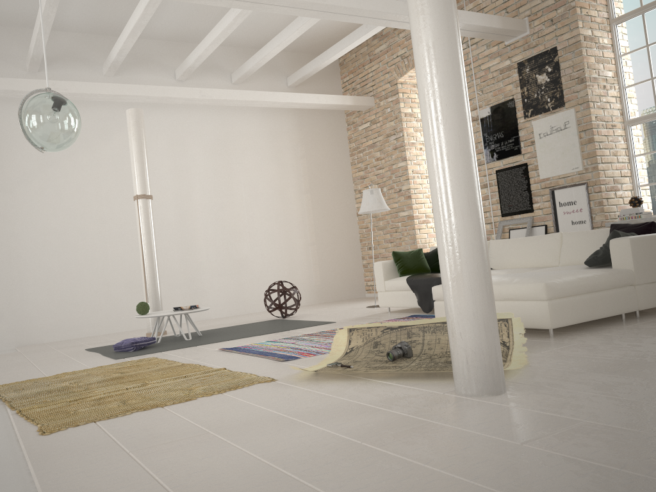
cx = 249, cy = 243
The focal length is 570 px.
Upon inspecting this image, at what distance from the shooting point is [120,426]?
2945 mm

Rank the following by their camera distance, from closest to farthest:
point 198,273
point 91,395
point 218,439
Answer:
point 218,439
point 91,395
point 198,273

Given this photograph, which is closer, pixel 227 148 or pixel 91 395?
pixel 91 395

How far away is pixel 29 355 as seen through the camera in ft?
22.7

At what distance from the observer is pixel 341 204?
434 inches

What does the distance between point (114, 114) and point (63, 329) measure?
11.4 feet

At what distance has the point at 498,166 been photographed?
816 cm

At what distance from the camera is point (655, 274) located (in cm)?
472

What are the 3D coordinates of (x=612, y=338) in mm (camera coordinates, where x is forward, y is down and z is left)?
(3913, 654, -2490)

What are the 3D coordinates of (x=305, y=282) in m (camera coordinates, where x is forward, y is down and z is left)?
(10.51, 0.72, -1.04)

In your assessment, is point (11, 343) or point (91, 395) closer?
point (91, 395)

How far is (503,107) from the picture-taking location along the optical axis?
799 cm

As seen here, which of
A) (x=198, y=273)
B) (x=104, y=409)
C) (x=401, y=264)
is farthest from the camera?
(x=198, y=273)

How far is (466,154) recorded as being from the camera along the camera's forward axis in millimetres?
2810

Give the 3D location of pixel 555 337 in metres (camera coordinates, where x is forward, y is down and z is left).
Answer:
(4.21, 0.69, -2.26)

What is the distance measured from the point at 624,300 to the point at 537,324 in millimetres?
910

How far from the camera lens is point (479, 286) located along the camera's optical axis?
109 inches

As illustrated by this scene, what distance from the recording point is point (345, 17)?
6536 mm

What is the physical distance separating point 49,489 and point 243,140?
28.1 feet

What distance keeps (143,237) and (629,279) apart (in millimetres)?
5471

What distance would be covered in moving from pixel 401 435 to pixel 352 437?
20 cm

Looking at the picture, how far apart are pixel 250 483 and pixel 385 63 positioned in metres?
9.40

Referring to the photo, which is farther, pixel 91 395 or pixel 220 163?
pixel 220 163
